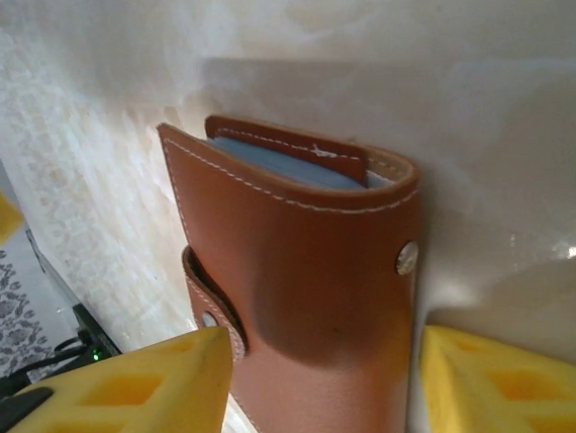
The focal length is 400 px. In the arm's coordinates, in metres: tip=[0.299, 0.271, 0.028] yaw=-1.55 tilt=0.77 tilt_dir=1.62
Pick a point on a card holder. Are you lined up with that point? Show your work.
Card holder: at (303, 281)
Spot straight below the gripper: (326, 344)
Error right in the picture: about 0.000 m
Error up in the picture: about 0.023 m
Picture right, in the arm's axes = (cos(yaw), sin(yaw)) = (cos(-1.55), sin(-1.55)) = (0.021, -1.000)
Picture up, in the arm's axes = (-sin(yaw), cos(yaw)) = (1.000, 0.021)
Move = error right * picture right + error up * picture up = 0.000 * (0.021, -1.000) + 0.023 * (1.000, 0.021) = (0.023, 0.000) m
Goal = tip + move = (0.299, 0.271) + (0.023, 0.000) = (0.322, 0.271) m
Distance to move = sqrt(0.023^2 + 0.000^2) = 0.023 m
Lined up (within 0.02 m)? 0.023 >= 0.02, so no
